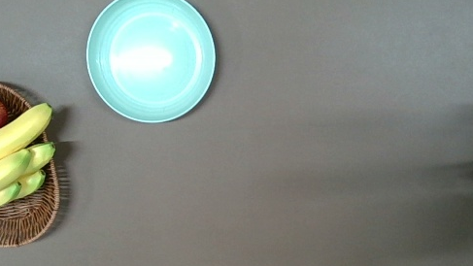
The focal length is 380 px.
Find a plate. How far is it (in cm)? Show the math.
Position in the image: (150, 47)
Edges: (86, 55), (215, 55)
Size in pixels = 215 − 86 = 129 px
Actual size ≈ 19.8 cm
Depth = focal length × actual size / size in pixels = 380 × 19.8 / 129 = 58.3 cm
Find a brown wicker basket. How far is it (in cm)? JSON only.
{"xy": [20, 221], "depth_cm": 64.7}
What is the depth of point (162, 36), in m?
0.588
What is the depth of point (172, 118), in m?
0.590
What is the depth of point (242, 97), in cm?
60.6
